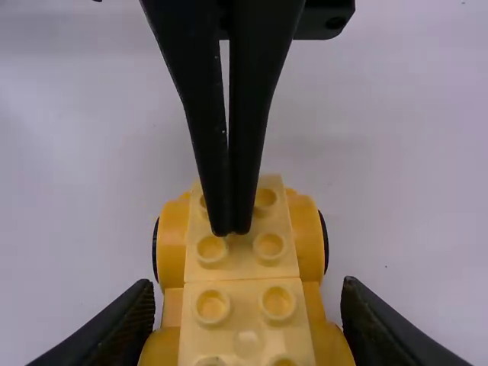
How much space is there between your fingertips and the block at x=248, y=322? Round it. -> 3 centimeters
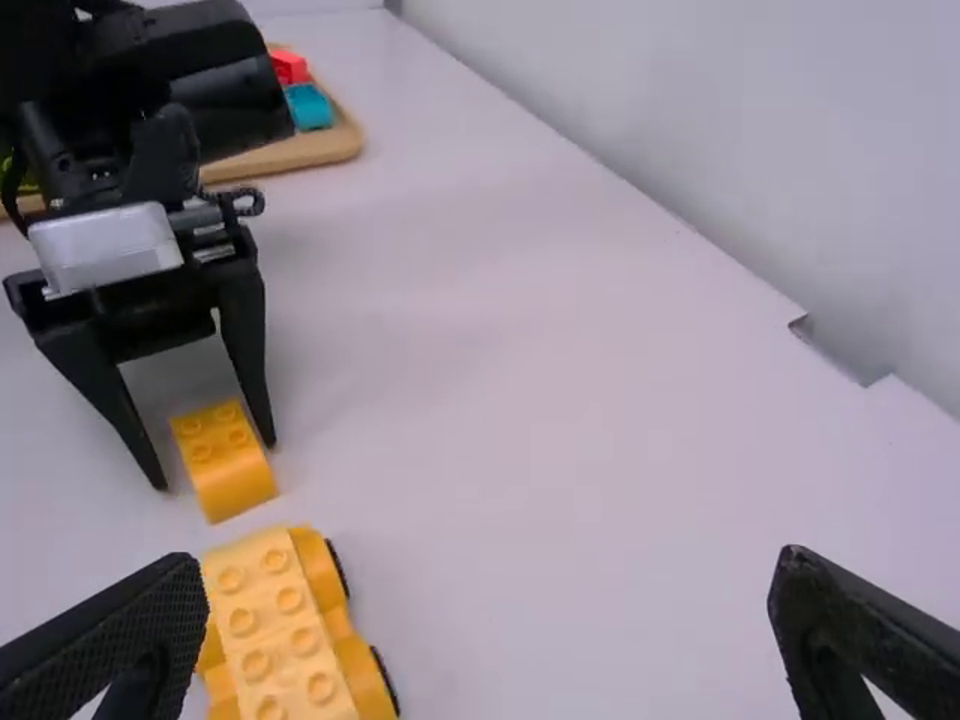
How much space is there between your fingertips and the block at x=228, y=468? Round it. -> 20 centimeters
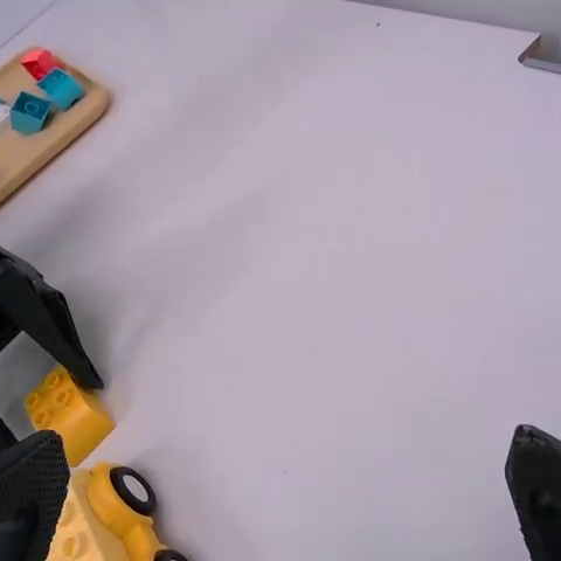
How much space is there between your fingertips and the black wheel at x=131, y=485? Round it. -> 16 centimeters
